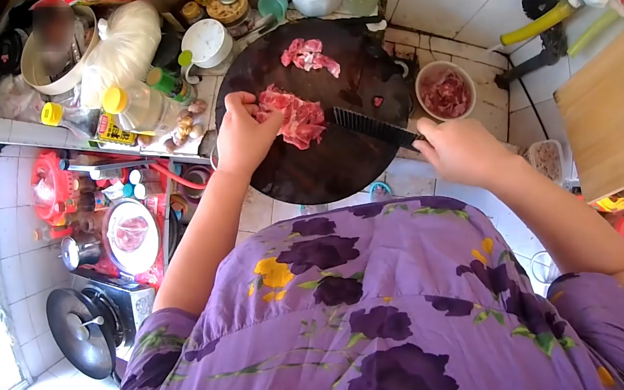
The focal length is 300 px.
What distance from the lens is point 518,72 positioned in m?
0.646

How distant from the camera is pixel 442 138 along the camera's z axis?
1.080 ft

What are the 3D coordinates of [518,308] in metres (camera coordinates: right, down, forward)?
(0.149, 0.083, 0.168)

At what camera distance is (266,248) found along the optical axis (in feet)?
0.860

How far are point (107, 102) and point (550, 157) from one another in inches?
32.33

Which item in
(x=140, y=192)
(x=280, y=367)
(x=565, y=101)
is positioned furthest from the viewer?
(x=140, y=192)

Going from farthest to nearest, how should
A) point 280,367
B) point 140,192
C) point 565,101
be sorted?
point 140,192 → point 565,101 → point 280,367

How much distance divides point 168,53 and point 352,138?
343mm

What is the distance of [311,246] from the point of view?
0.841 feet

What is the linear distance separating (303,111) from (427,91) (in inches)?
17.37

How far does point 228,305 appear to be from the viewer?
224 millimetres

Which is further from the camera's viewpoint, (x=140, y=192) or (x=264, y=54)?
(x=140, y=192)

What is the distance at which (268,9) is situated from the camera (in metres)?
0.490

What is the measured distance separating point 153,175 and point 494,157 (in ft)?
2.888

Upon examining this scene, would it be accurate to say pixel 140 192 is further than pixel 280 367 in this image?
Yes

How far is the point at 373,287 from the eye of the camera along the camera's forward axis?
0.211 m

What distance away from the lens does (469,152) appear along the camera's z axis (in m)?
0.302

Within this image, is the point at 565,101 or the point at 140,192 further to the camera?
the point at 140,192

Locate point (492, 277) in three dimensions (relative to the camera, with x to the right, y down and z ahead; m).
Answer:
(0.138, 0.064, 0.194)

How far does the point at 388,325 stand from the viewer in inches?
7.36

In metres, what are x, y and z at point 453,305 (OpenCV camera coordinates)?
(0.098, 0.077, 0.182)

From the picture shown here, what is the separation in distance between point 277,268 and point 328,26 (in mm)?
471

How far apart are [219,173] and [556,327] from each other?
0.388 metres
